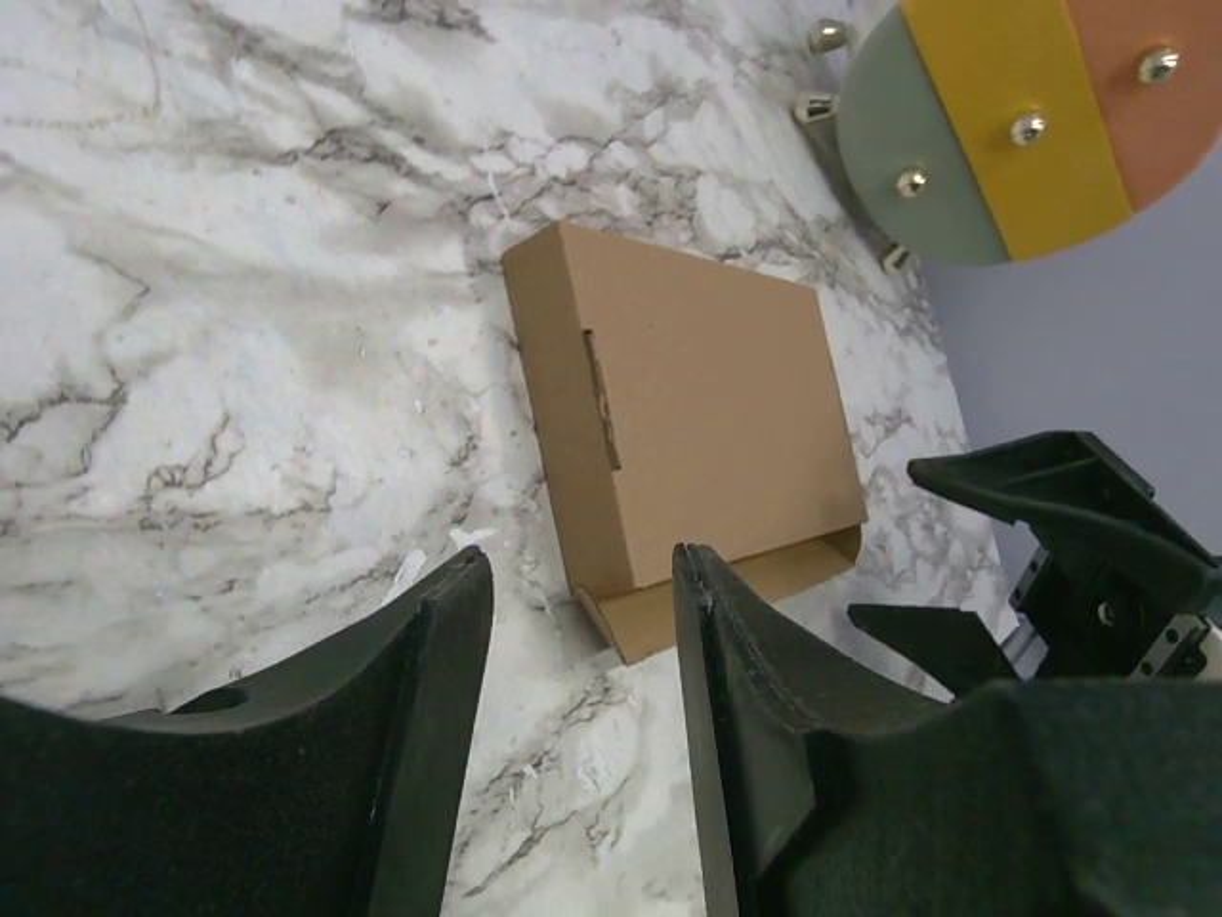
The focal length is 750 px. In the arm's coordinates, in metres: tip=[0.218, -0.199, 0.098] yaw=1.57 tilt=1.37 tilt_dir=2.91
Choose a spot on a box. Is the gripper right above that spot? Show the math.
Box: pixel (684, 392)
Spot straight below the gripper: (352, 621)
Gap right in the picture ≈ 0.107 m
Gap up in the picture ≈ 0.099 m
Picture right, in the arm's axes = (cos(yaw), sin(yaw)) = (cos(1.57), sin(1.57)) = (0.001, 1.000)
Picture up, in the arm's axes = (-sin(yaw), cos(yaw)) = (-1.000, 0.001)
Move = gap right × picture right + gap up × picture up = 0.107 × (0.001, 1.000) + 0.099 × (-1.000, 0.001) = (-0.099, 0.107) m
Goal = tip + move = (0.218, -0.199) + (-0.099, 0.107) = (0.119, -0.092) m
Distance to move = √((-0.099)² + 0.107²) = 0.146 m
Lined up (within 0.02 m)? 0.146 ≥ 0.02, so no
